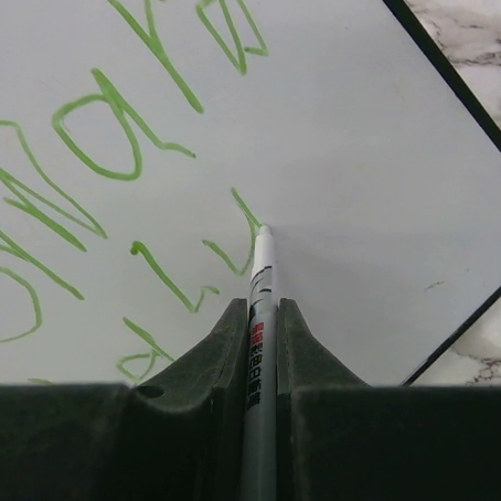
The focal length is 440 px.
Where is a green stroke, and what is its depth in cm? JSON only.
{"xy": [108, 95], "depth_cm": 15.3}
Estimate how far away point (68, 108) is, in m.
0.15
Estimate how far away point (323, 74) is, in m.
0.17
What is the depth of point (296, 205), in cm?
19.2
